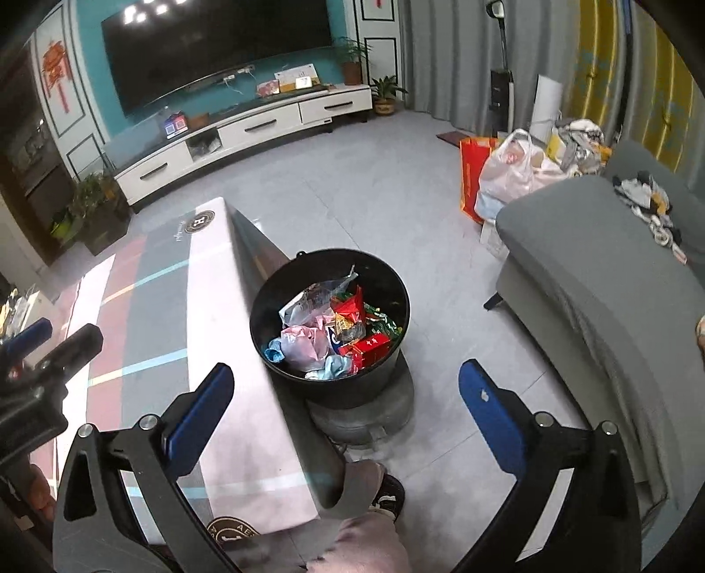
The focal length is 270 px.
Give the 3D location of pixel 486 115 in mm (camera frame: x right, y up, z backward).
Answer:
(1025, 1277, -1540)

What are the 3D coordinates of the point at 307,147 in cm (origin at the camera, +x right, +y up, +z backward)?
(-29.2, 97.8, -172.4)

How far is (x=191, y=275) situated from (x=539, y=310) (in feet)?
2.60

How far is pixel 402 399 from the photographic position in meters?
0.44

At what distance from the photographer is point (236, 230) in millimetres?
627

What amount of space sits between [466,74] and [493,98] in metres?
0.57

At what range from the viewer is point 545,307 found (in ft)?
1.78

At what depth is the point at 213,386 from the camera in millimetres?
88

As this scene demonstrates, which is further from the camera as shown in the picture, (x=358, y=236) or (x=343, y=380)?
(x=358, y=236)

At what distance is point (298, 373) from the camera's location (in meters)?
0.38

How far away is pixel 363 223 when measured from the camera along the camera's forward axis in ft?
3.73

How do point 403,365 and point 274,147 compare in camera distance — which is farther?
point 274,147

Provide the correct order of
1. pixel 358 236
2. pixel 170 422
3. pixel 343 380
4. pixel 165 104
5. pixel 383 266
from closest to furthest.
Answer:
1. pixel 170 422
2. pixel 343 380
3. pixel 383 266
4. pixel 358 236
5. pixel 165 104

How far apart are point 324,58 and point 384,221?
1.67 m

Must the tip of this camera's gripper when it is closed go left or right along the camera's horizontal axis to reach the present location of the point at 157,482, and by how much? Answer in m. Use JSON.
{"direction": "left", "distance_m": 0.047}

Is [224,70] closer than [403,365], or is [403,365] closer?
[403,365]

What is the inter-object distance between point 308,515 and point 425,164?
5.396ft

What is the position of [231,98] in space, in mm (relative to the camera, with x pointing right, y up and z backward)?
(-889, 1418, -1547)

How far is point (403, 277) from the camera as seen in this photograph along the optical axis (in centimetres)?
93.6

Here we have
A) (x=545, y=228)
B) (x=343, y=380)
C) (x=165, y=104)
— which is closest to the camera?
(x=343, y=380)

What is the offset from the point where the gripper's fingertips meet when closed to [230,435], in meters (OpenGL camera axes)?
(-0.146, -0.145, -0.143)

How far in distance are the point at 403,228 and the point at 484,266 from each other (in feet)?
1.21

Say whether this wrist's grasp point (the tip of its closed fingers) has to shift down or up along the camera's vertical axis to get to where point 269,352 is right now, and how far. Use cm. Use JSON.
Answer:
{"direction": "down", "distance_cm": 5.1}

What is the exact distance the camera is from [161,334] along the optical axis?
0.37m

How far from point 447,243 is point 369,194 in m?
0.48

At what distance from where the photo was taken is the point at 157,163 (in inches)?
54.55

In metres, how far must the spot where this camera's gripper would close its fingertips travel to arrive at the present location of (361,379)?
0.21
